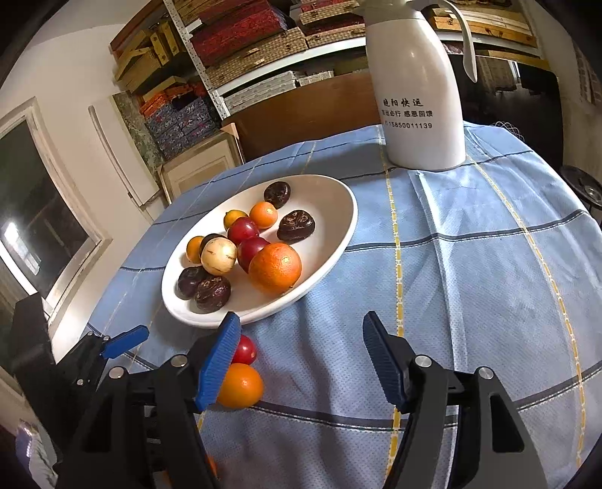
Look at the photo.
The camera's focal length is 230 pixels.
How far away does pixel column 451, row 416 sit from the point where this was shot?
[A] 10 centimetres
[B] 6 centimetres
A
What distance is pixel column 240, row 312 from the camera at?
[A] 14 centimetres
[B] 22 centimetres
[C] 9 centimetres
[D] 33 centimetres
B
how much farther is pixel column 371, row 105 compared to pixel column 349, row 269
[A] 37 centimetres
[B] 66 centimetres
B
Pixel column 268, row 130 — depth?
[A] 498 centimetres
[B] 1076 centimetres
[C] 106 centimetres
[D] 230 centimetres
C
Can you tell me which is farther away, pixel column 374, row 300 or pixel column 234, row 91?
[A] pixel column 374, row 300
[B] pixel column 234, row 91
B
